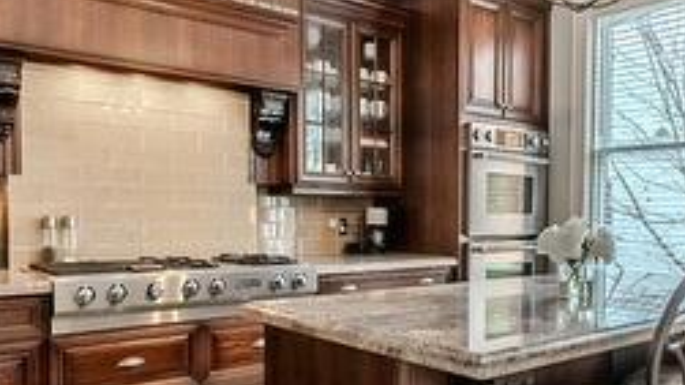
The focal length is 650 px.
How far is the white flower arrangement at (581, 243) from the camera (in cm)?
220.7
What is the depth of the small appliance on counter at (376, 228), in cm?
441.0
